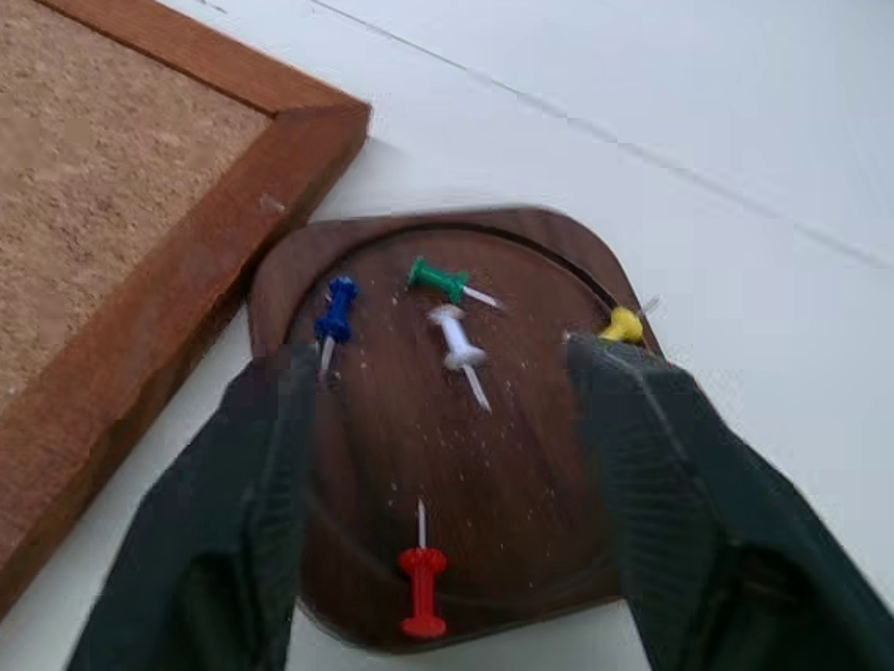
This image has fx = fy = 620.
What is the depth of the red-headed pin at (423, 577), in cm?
10.3
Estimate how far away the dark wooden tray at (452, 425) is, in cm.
12.7
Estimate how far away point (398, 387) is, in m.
0.123
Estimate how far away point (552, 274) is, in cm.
14.4
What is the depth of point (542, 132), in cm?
18.8
